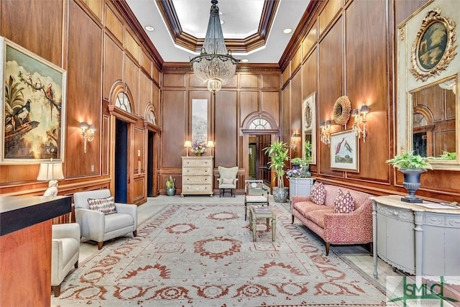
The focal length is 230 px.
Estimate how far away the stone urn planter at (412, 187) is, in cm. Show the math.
Edge pixels: (412, 168), (412, 203)
Physical size ≈ 36.2 cm
Size in the image = 203 − 168 = 35 px
Depth = focal length × physical size / size in the image = 230 × 36.2 / 35 = 237.9 cm
